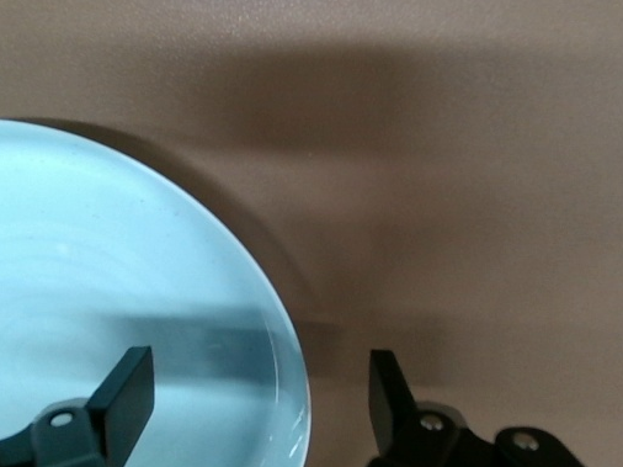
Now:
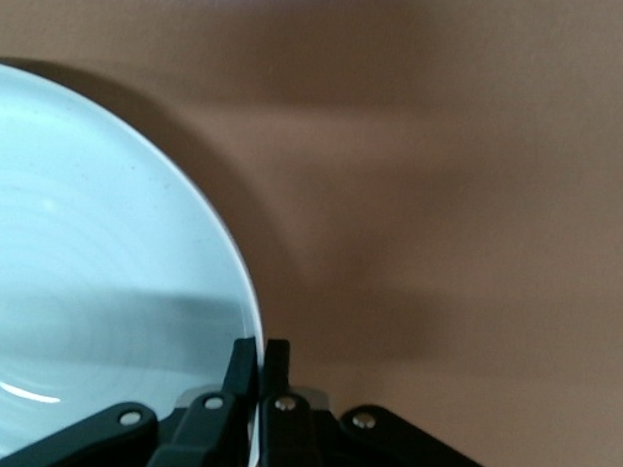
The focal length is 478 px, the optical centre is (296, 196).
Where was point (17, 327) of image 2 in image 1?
[35, 403]
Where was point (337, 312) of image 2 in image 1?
[361, 391]
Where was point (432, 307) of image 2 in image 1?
[455, 387]
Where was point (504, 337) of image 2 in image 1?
[524, 417]
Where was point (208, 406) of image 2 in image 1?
on the gripper
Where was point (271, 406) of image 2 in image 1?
on the gripper
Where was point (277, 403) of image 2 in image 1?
on the gripper
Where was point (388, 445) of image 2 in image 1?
on the gripper
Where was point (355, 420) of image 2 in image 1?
on the gripper
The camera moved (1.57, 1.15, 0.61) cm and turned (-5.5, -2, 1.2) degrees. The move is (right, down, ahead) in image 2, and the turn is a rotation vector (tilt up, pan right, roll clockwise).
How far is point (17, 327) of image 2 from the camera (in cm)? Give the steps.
Same point in image 1: (35, 403)
Lens distortion: small
Corrected for the turn = (35, 403) rotated by (5.5, 2, -1.2) degrees = (69, 352)
Parallax in x = 69 - 17 = 52 px
Pixels from centre = 69 - 296 = -227 px
Depth = (focal length · move right - pixels from centre · move ahead) / parallax = (478 · 1.57 - (-227) · 0.61) / 52 = (750.46 - (-138.47)) / 52 = 888.93 / 52 = 17.1 cm
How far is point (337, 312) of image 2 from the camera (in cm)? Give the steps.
Same point in image 1: (361, 391)
Lens distortion: small
Corrected for the turn = (361, 391) rotated by (5.5, 2, -1.2) degrees = (379, 339)
Parallax in x = 379 - 337 = 42 px
Pixels from centre = 379 - 296 = 83 px
Depth = (focal length · move right - pixels from centre · move ahead) / parallax = (478 · 1.57 - 83 · 0.61) / 42 = (750.46 - 50.63) / 42 = 699.83 / 42 = 16.7 cm
